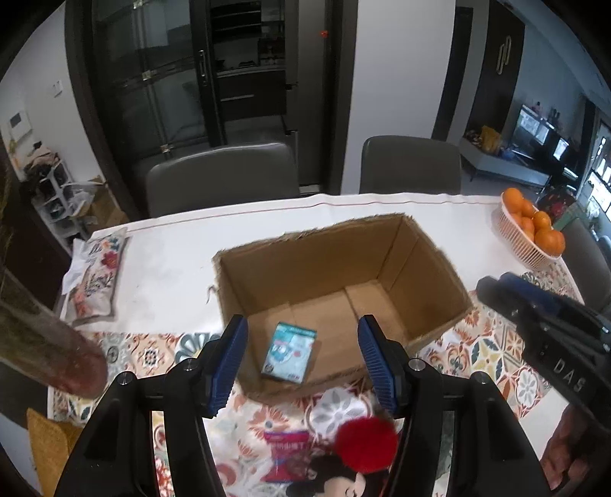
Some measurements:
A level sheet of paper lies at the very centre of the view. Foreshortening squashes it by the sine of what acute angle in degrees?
50
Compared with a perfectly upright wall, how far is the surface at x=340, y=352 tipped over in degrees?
87
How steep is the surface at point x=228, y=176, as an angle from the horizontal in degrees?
64
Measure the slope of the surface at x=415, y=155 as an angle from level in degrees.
57
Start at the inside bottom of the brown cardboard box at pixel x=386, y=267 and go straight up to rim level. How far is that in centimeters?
14
